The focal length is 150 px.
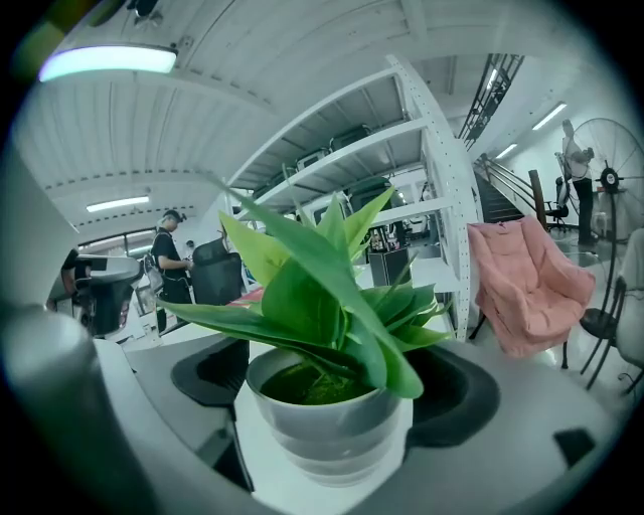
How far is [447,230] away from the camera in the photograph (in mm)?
1008

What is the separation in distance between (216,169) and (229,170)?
27.1cm

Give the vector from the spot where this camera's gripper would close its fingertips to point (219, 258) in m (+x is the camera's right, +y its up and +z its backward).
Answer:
(-0.803, 0.060, -0.914)

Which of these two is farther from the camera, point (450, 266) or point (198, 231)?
point (198, 231)

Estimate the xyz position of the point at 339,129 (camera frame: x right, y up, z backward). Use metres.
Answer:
(0.113, 1.120, -1.076)

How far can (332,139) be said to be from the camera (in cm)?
90.0

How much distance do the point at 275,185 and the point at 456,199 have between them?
1344 millimetres

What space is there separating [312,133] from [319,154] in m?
0.303

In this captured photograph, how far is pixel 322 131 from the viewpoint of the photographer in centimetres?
106.8

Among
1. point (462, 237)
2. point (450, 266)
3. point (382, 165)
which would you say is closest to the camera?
point (462, 237)

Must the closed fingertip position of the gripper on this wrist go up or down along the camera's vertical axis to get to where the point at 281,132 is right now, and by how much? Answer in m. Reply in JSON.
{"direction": "up", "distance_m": 1.053}

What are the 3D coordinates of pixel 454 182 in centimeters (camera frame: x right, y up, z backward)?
(60.1, 36.0, -54.6)

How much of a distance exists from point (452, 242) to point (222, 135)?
318.4cm

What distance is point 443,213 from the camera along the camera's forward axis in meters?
1.015

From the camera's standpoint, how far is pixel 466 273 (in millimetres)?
597

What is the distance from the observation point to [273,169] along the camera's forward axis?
4.918 ft

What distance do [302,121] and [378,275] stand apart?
119.9 centimetres

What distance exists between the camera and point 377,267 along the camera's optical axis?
0.433 m

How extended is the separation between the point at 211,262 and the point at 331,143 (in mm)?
1255

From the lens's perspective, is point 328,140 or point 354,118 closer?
point 354,118

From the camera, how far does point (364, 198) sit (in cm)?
92.4

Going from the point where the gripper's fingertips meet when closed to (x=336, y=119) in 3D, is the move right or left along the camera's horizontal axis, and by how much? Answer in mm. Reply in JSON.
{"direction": "right", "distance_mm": 86}

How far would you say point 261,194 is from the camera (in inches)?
55.23

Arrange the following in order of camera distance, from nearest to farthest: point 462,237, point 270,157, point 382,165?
1. point 462,237
2. point 382,165
3. point 270,157

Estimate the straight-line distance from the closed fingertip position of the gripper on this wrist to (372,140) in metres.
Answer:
0.945

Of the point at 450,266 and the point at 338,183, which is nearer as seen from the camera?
the point at 450,266

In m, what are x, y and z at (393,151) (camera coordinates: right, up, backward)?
(0.457, 0.729, -0.855)
